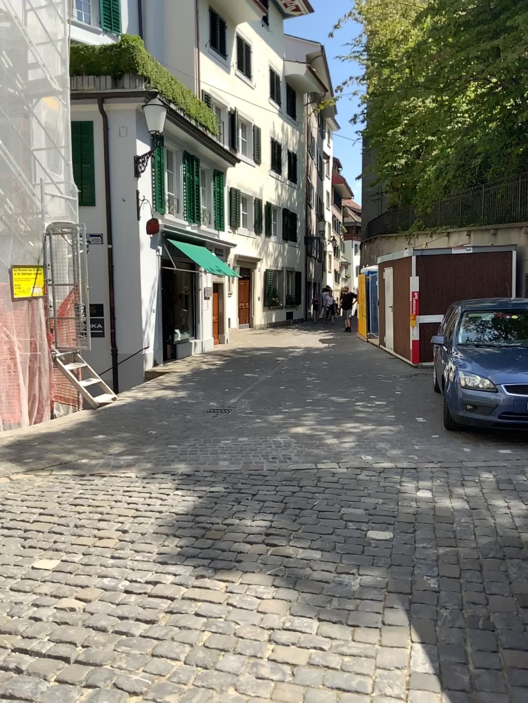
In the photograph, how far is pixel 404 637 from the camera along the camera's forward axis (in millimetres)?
2654

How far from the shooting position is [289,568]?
3.35 metres

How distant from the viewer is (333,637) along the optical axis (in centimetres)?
266

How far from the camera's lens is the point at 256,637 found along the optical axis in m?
2.67

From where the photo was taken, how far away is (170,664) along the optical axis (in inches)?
96.3

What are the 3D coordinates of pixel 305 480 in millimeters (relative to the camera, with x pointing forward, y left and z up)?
(4949, -340, -1111)

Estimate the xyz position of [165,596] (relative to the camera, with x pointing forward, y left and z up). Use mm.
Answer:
(3051, 522, -1288)

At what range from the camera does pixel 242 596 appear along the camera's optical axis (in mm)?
3035

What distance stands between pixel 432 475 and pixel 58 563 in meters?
3.06

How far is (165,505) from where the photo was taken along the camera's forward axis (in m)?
4.46

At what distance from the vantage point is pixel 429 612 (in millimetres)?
2857

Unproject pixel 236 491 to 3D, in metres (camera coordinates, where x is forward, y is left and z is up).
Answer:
(4.72, 0.23, -1.15)

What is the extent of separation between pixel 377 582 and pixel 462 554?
0.65 meters

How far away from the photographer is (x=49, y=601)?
3037mm
